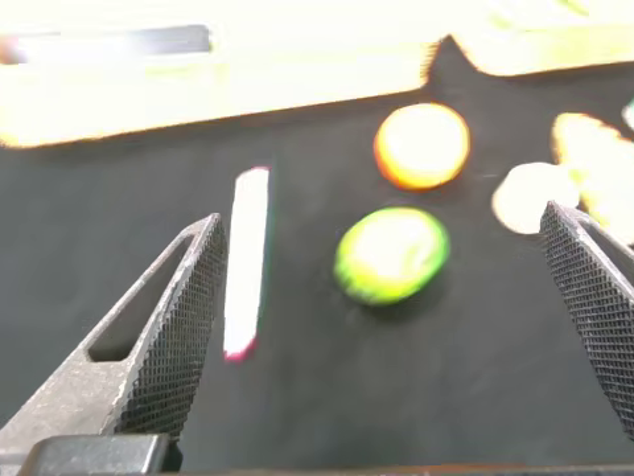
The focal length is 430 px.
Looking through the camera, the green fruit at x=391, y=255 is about 0.28 m away.
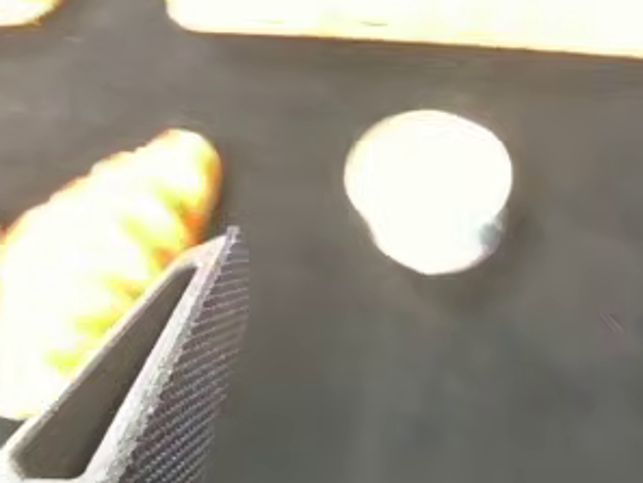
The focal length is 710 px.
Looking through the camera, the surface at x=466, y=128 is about 0.31 m away.
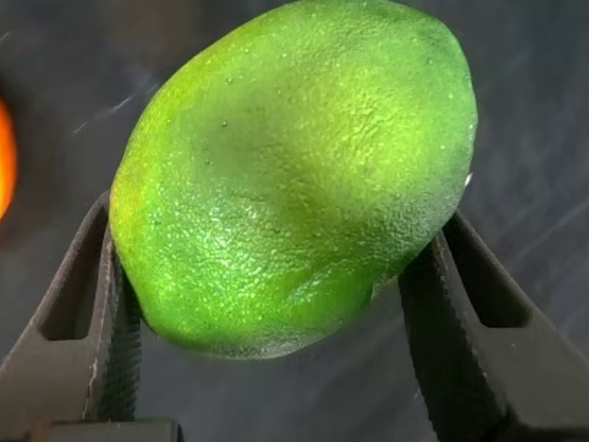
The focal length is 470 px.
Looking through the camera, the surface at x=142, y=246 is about 0.07 m away.
